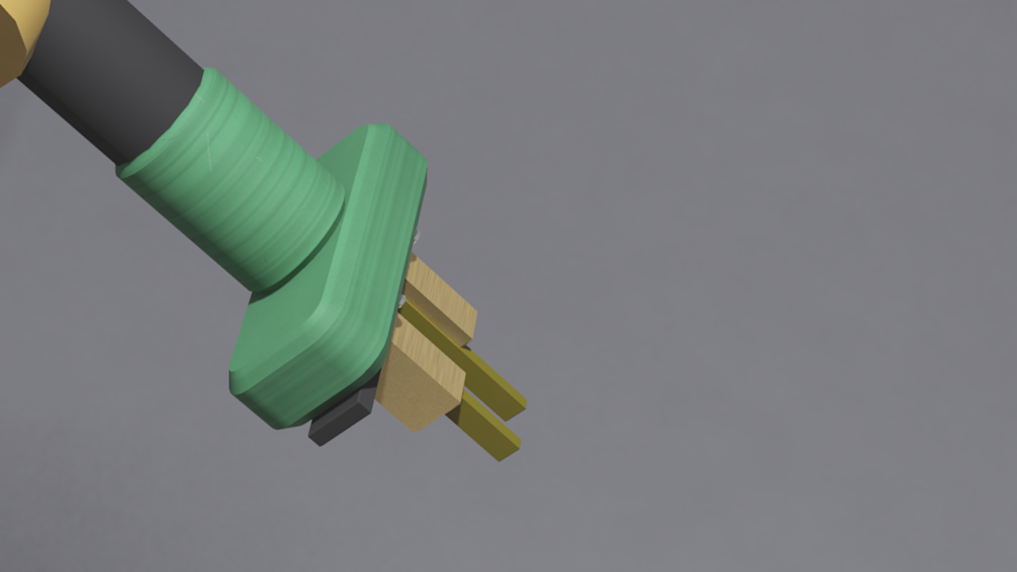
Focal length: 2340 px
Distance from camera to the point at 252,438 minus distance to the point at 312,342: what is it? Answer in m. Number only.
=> 1.48
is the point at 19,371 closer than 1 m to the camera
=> No
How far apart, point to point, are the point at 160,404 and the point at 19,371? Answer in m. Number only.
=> 0.14
